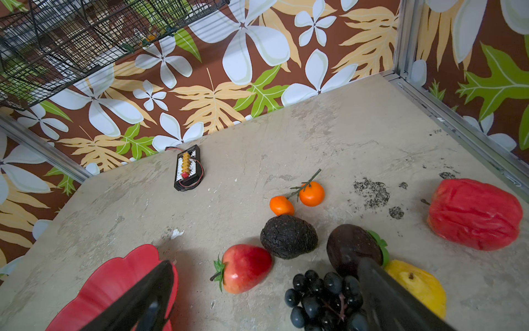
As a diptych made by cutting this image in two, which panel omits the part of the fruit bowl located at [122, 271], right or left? right
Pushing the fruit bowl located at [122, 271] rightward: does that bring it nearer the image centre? yes
